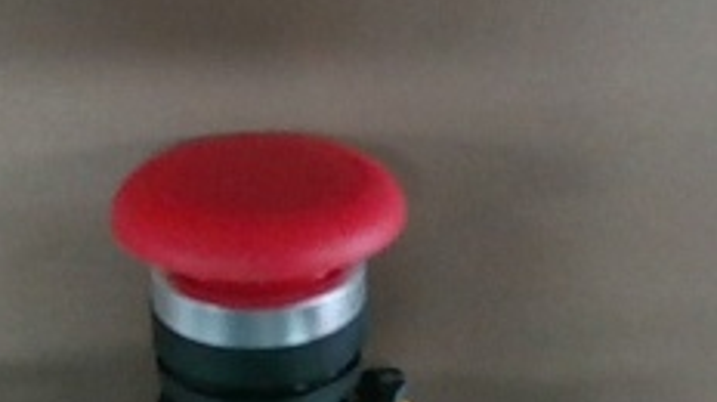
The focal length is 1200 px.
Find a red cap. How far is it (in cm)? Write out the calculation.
Location: (258, 221)
Edge pixels: (112, 221), (403, 221)
Span in the image = 403 - 112 = 291 px
Physical span ~ 3.8 cm
Depth = focal length * physical span / span in the image = 1200 * 3.8 / 291 = 15.7 cm
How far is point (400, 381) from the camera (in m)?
0.183
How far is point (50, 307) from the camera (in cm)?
18.2
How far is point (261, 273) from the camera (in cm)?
15.0
